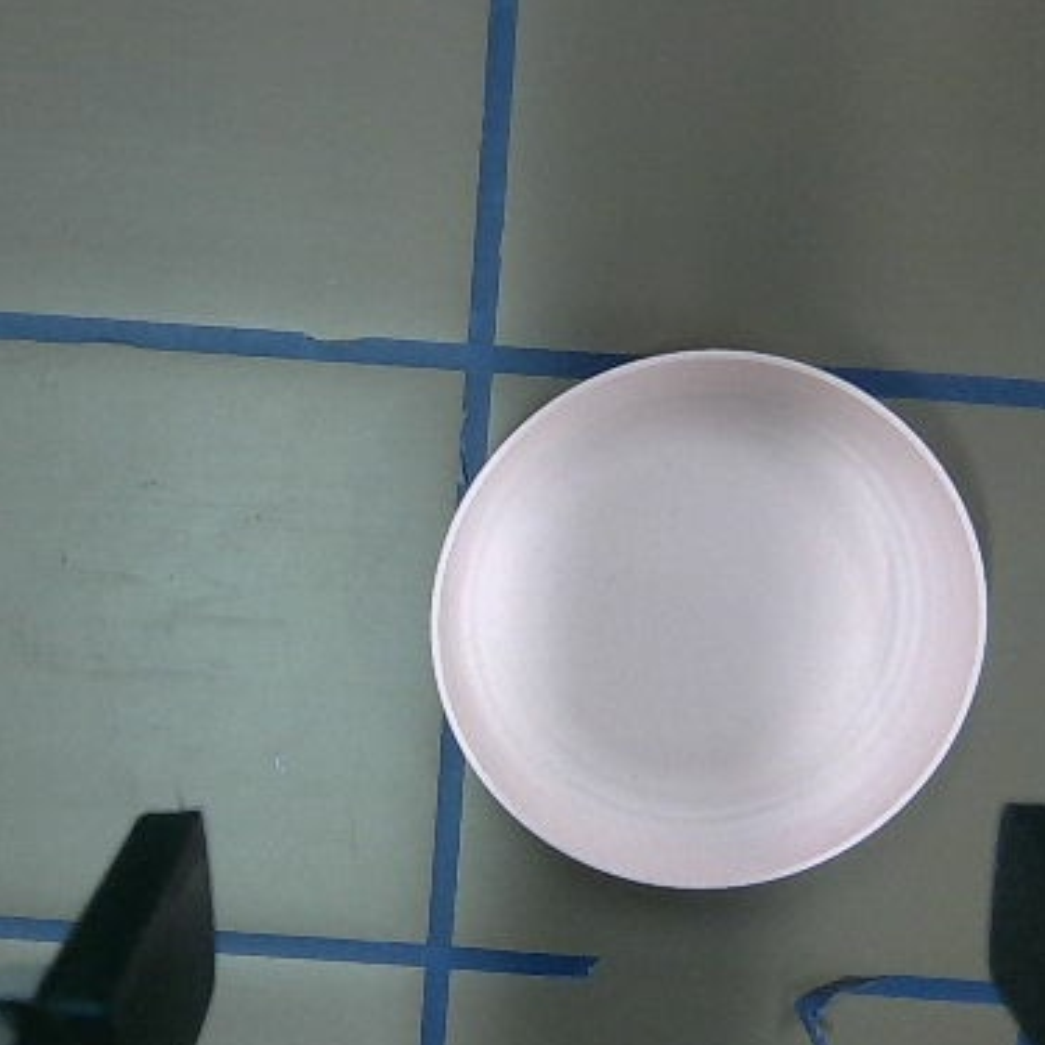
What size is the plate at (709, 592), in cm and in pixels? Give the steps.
True span ≈ 19.7 cm
Opposite edges: (433, 620), (985, 620)
Span in pixels = 985 - 433 = 552 px
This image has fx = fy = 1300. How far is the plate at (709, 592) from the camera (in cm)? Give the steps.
Depth = focal length × true span / span in pixels = 1300 × 19.7 / 552 = 46.4 cm
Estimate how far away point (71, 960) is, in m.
0.113
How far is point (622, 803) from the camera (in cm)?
49.8
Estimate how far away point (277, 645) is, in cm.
49.6
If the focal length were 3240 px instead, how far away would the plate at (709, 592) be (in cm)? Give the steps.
Depth = focal length × true span / span in pixels = 3240 × 19.7 / 552 = 115.6 cm
